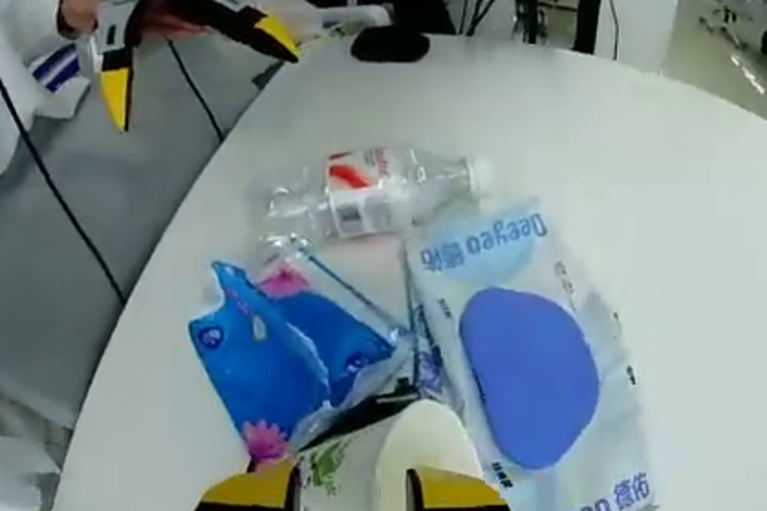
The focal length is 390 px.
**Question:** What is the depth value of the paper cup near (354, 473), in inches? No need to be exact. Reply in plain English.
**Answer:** The paper cup near (354, 473) is at a depth of 5 inches.

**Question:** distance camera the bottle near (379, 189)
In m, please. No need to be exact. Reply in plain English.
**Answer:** Looking through the camera, the bottle near (379, 189) is about 0.24 meters away.

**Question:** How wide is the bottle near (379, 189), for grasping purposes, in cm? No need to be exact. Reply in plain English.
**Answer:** Side to side, the width of the bottle near (379, 189) is about 6 centimeters.

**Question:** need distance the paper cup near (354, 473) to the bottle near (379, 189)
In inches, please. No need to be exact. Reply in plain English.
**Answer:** Between the paper cup near (354, 473) and the bottle near (379, 189), the distance is 7 inches.

